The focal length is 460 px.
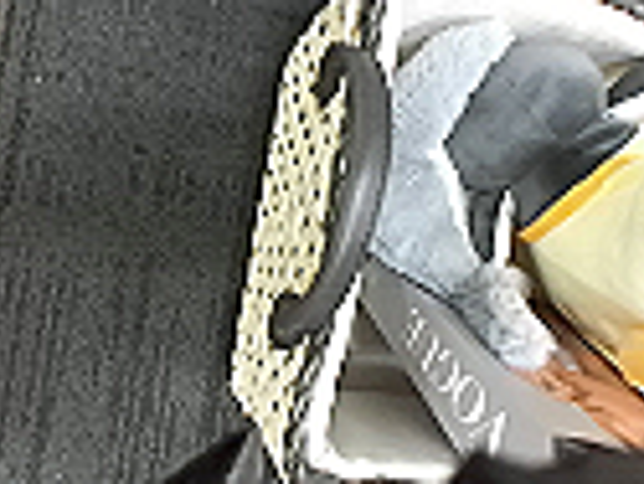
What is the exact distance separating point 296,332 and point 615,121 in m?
0.217

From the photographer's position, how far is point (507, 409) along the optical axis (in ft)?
0.675

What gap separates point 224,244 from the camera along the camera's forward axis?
363mm

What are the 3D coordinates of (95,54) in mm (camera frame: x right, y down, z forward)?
(-165, -137, 337)

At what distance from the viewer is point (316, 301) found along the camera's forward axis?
0.606 feet

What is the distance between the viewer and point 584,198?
0.259 metres

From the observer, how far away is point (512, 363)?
22.8 centimetres

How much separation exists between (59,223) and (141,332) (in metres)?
0.096

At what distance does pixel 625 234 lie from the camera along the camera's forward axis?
21.0 cm

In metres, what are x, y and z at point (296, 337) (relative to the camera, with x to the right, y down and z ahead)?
(-0.012, 0.044, 0.210)

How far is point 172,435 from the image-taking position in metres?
0.345

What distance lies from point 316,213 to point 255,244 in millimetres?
128

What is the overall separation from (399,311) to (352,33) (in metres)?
0.168

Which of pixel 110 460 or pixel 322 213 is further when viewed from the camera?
pixel 110 460

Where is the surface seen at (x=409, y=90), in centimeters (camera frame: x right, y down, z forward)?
(5.2, -9.0, 27.7)

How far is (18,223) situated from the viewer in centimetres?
31.5

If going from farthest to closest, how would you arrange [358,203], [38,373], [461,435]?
[38,373], [461,435], [358,203]

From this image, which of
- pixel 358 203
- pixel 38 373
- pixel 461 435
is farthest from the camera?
pixel 38 373

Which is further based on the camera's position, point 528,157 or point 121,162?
point 121,162

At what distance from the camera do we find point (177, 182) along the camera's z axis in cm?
35.3

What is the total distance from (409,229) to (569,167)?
9.5cm

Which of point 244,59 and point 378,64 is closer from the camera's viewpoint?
point 378,64

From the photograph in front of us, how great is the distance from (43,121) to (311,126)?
195mm
